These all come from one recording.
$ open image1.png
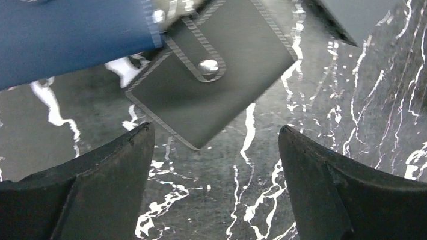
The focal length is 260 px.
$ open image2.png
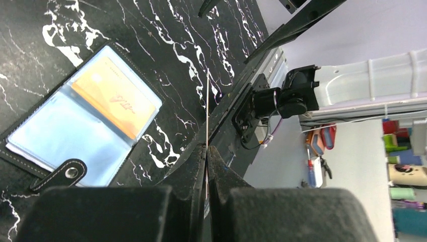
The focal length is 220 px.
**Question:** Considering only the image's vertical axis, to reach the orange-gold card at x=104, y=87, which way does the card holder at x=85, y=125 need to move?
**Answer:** up

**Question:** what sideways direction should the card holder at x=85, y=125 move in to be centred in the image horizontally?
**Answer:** right

